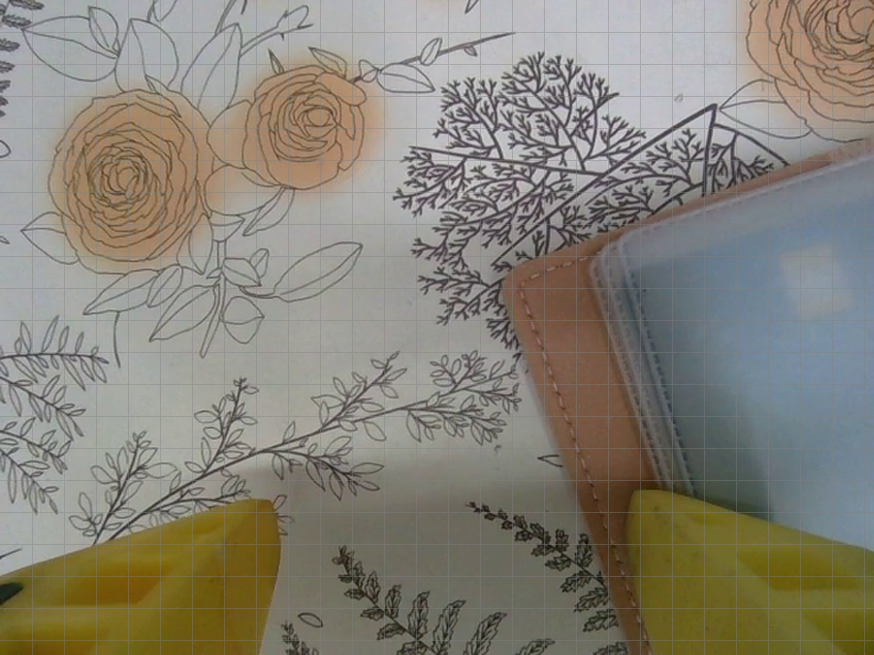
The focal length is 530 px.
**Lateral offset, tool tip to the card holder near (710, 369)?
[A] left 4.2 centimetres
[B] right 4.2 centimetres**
[B]

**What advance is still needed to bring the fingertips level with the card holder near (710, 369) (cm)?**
0.6 centimetres

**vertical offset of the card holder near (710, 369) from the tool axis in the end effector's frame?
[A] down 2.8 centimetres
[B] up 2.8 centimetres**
[B]

